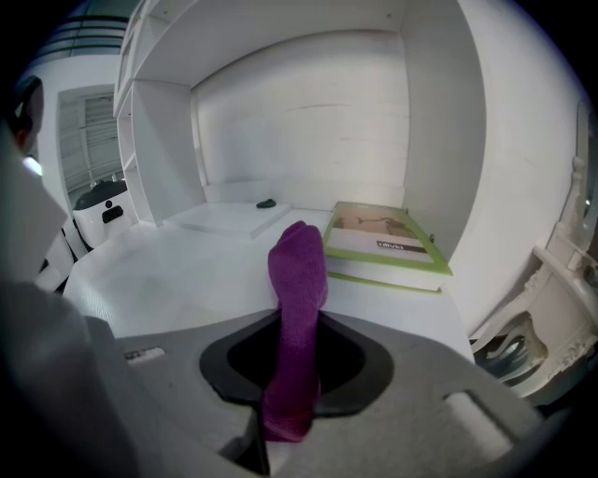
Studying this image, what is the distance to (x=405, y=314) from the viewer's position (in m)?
0.110

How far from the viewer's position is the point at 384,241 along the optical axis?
170 mm

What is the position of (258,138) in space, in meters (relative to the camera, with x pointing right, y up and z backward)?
(-0.128, 0.301, -0.352)

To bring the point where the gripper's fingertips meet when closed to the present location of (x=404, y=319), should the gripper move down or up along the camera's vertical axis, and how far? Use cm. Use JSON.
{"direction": "down", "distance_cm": 2.1}

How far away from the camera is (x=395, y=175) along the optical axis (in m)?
0.290

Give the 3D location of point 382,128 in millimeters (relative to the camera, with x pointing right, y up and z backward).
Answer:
(186, 260, -248)

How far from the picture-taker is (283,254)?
0.112 m

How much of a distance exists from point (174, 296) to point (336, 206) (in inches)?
12.64

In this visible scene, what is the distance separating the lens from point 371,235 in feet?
0.604

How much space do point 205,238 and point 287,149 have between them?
30.4cm

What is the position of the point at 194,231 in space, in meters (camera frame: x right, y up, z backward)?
(-0.254, 0.021, -0.289)

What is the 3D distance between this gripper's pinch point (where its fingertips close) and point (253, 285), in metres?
0.068

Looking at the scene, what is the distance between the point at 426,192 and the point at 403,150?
5.94 inches

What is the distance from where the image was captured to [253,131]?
34.5 cm

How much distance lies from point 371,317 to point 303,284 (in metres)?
0.075

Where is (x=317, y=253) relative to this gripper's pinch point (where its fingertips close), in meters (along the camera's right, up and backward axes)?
(0.019, 0.043, -0.006)

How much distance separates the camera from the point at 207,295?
13.9cm

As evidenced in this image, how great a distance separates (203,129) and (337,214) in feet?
1.922

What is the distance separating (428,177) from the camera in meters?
0.177

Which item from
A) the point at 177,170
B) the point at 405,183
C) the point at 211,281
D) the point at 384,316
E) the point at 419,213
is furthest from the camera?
the point at 177,170

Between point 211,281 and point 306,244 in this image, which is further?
point 211,281

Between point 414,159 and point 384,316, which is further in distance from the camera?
point 414,159

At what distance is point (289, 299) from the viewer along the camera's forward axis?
3.84 inches

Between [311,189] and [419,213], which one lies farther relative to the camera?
[311,189]

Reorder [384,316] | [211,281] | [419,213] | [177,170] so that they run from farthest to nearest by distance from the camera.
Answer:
1. [177,170]
2. [419,213]
3. [211,281]
4. [384,316]

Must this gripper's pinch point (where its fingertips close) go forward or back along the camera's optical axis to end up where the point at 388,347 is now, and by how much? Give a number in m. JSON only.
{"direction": "back", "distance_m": 0.057}

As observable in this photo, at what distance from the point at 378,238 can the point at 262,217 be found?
23.4 cm
